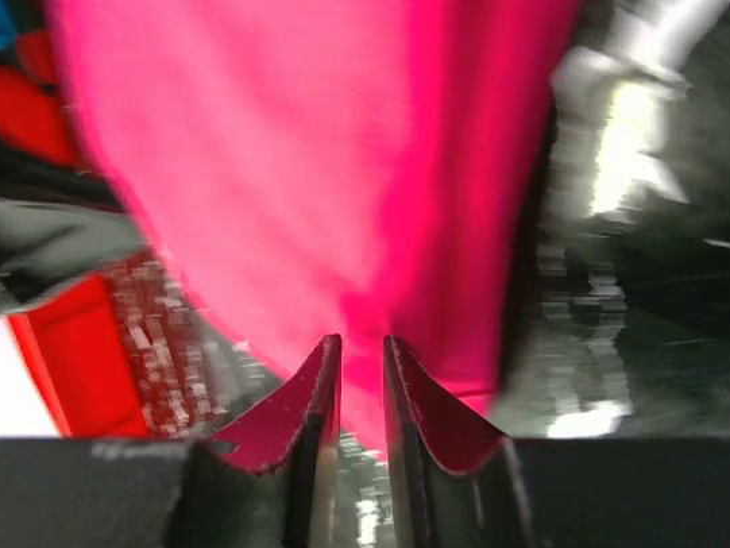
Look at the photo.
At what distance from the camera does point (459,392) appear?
Looks like 14.9 centimetres.

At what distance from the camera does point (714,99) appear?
Looks like 9.2 centimetres.

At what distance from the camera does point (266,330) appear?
Looks like 20.2 centimetres.

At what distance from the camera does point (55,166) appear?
Looks like 27.1 centimetres.

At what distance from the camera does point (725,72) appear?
Looks like 8.9 centimetres.

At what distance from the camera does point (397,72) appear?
Looks like 12.0 centimetres.

